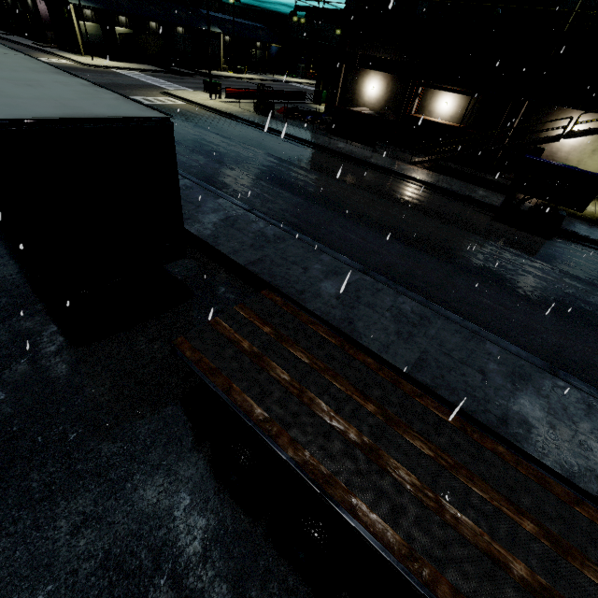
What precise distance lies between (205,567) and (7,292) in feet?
24.0

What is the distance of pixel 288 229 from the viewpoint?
1033cm

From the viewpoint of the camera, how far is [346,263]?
916cm

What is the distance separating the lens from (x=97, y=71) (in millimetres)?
34375

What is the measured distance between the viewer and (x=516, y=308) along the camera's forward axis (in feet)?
29.8

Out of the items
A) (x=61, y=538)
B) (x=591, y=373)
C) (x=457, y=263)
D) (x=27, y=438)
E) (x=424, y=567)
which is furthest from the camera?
(x=457, y=263)

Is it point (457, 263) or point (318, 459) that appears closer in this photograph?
point (318, 459)

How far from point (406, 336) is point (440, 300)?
260cm

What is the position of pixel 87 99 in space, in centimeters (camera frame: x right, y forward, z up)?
(-381, 538, 359)

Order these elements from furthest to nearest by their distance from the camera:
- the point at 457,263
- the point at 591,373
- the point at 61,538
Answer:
1. the point at 457,263
2. the point at 591,373
3. the point at 61,538

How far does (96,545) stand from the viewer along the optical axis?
382 cm

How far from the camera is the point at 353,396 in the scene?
4207mm

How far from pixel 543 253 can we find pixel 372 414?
1308 centimetres

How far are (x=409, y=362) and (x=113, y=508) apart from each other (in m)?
5.68

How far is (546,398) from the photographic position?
6.20 metres

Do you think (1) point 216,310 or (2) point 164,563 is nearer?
(2) point 164,563

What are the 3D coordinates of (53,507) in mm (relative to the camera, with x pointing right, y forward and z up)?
(-3281, 4000, -2794)

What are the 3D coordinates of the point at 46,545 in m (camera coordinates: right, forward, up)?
(-3.10, 3.67, -3.02)

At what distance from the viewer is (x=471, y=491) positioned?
3.47 meters

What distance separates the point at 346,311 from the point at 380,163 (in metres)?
15.4

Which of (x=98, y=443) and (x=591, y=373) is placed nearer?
(x=98, y=443)

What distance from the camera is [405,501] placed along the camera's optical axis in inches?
130

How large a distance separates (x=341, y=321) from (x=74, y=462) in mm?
5468
